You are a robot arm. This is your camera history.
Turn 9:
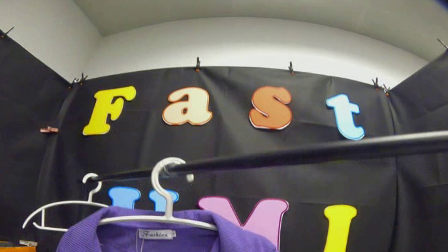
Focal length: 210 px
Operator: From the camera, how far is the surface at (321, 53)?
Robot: About 1611 millimeters
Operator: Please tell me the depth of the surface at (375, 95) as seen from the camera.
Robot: About 973 millimeters
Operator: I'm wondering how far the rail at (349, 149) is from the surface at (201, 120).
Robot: About 767 millimeters
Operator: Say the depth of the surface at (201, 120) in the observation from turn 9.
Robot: About 885 millimeters
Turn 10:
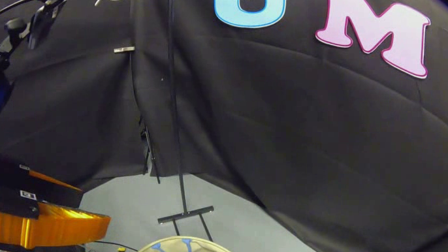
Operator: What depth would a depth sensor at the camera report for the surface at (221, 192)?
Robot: About 1074 millimeters
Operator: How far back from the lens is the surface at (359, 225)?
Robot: About 618 millimeters
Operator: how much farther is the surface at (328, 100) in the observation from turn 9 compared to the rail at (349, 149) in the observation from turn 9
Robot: About 784 millimeters
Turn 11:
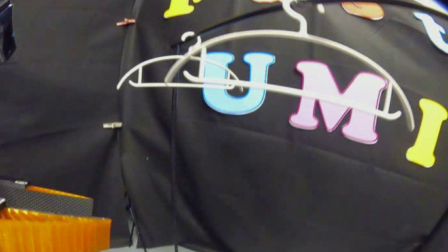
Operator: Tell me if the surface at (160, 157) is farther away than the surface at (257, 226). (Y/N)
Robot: Y
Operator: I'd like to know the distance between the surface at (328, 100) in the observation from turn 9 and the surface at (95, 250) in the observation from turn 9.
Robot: About 1062 millimeters
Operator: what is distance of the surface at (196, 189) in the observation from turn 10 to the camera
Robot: About 1095 millimeters
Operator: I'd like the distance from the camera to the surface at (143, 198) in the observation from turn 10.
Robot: About 1035 millimeters
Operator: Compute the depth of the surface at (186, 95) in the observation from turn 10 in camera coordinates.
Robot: About 922 millimeters
